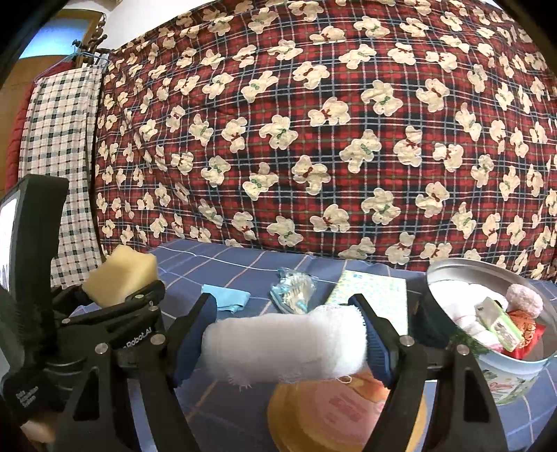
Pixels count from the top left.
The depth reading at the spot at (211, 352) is 81 mm.
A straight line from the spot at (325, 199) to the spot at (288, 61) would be 310 mm long.
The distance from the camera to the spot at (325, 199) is 401 mm.
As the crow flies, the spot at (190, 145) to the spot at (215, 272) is 309 mm.
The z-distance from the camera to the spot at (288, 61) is 330 mm.
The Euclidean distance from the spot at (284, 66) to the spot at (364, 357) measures 482 mm.
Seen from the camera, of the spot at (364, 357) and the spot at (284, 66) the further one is the spot at (284, 66).
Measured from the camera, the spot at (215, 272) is 388 mm away.
